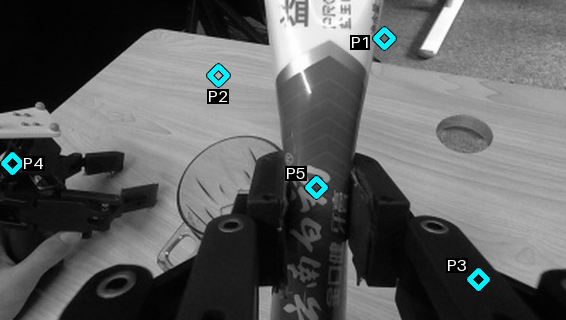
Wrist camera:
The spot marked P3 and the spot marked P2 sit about 17.1 inches from each other.
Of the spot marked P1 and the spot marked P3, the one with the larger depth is the spot marked P1.
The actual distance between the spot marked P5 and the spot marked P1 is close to 58.9 inches.
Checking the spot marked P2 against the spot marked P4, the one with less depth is the spot marked P4.
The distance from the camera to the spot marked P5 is 3.4 inches.
